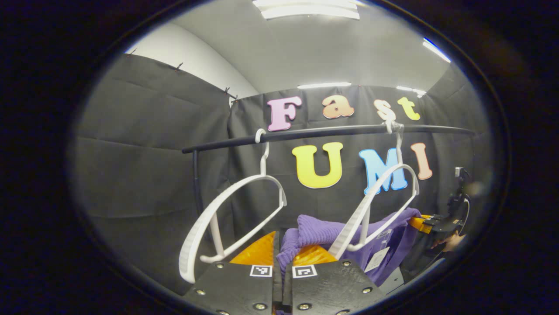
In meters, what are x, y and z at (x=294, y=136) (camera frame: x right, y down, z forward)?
(0.027, -0.043, 0.239)

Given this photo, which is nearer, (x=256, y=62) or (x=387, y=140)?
(x=387, y=140)

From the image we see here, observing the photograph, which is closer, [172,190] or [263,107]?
[172,190]

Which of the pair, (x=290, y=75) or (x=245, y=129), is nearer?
(x=245, y=129)

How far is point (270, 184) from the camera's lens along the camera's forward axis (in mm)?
919

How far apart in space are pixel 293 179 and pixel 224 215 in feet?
1.98

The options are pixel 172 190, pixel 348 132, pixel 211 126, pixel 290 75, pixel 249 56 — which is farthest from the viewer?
pixel 290 75

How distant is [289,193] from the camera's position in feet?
2.79

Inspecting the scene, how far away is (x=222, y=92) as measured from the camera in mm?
1166

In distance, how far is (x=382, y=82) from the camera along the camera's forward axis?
1.70 meters

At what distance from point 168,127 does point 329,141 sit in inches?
41.19

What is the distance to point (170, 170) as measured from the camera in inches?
25.65

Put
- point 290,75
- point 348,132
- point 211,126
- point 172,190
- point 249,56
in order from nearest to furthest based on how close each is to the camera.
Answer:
point 348,132, point 172,190, point 211,126, point 249,56, point 290,75

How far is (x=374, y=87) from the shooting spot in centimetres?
81.2

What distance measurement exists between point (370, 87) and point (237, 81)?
199.3 cm

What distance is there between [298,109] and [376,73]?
2.05 m

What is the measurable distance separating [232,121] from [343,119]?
3.011 feet

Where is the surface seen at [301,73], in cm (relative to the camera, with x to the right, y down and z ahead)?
(40.9, -175.6, 211.9)

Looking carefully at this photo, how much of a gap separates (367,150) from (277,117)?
725 millimetres

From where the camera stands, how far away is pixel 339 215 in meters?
0.70

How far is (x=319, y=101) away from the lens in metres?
0.98

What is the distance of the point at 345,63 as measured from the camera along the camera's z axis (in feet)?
5.21

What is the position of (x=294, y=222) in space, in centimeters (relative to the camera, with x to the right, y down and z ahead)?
(9.5, 45.9, 78.2)
